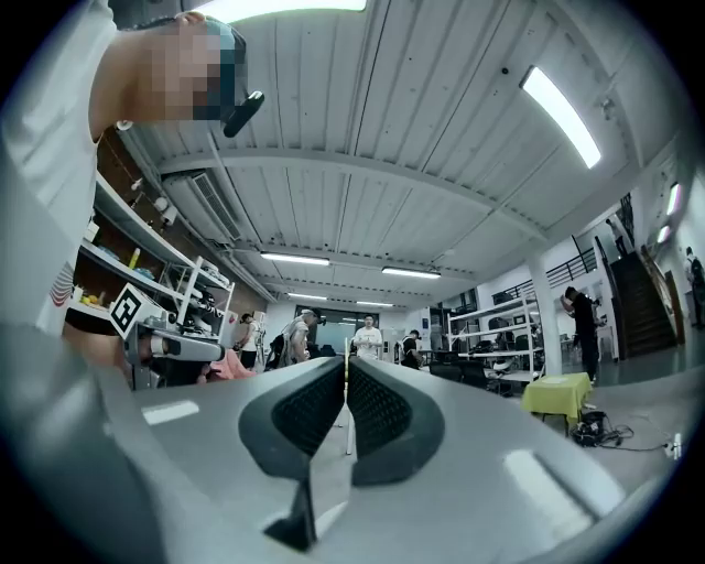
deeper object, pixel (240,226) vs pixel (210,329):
Pixel (240,226).
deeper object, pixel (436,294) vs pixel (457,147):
Pixel (436,294).
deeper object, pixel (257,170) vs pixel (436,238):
Pixel (436,238).
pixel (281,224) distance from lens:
2.57 m.
